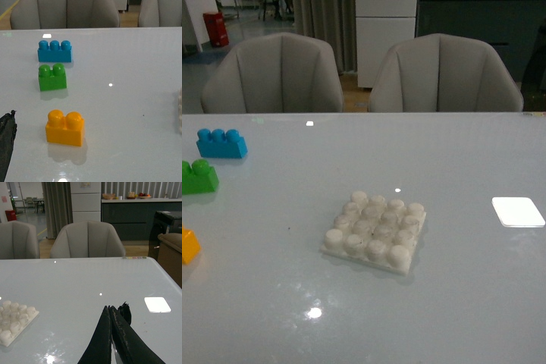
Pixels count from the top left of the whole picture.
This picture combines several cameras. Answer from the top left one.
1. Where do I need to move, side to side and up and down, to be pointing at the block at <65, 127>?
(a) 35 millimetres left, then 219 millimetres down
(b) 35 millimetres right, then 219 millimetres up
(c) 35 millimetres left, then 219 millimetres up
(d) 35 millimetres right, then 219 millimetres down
(a) 35 millimetres left, then 219 millimetres down
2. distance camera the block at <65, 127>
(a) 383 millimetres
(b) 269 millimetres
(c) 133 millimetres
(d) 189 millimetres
(a) 383 millimetres
